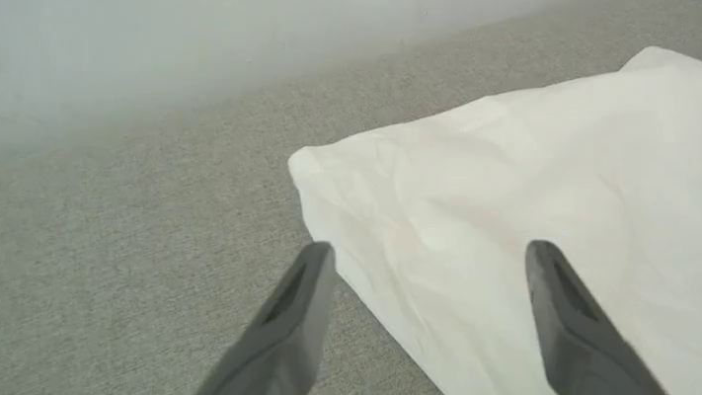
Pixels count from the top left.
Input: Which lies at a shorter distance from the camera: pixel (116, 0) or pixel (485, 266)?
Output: Pixel (485, 266)
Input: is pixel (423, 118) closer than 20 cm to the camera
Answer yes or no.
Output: No
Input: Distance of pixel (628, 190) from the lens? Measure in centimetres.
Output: 24 cm
